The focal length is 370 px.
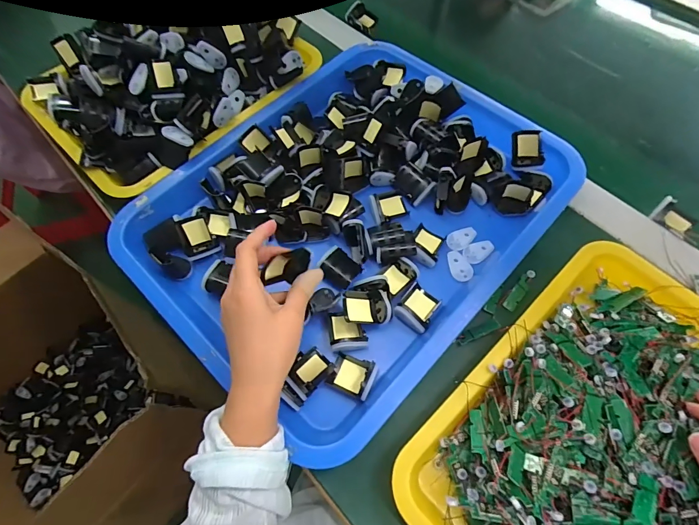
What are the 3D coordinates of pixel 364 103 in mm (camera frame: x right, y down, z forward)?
(20, -209, 492)

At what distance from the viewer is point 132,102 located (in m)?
0.448

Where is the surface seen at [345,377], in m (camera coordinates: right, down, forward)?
(-0.003, 0.108, 0.352)

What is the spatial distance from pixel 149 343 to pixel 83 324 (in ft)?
2.050

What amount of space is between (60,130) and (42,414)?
2.646 feet

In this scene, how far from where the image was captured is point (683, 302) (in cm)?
35.5

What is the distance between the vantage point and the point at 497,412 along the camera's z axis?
31.1 centimetres

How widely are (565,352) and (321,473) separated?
244 millimetres

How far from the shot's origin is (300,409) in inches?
13.26

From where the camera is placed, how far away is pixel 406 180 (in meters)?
0.438

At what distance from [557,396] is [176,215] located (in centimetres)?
41.7

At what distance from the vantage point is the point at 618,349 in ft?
1.090

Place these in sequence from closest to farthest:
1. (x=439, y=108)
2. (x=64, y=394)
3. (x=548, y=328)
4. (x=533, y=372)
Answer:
(x=533, y=372) → (x=548, y=328) → (x=439, y=108) → (x=64, y=394)

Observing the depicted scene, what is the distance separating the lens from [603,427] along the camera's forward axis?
0.298 meters

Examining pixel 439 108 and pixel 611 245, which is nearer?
pixel 611 245

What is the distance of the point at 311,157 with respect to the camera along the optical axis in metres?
0.444

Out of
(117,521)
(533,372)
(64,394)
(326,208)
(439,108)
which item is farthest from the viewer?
(64,394)

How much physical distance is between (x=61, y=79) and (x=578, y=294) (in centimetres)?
66.3

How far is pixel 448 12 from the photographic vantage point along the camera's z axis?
96.4cm

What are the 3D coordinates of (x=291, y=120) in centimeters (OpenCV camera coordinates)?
(-7.0, -17.1, 44.9)

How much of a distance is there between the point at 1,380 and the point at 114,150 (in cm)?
84.1

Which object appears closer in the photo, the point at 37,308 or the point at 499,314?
the point at 499,314
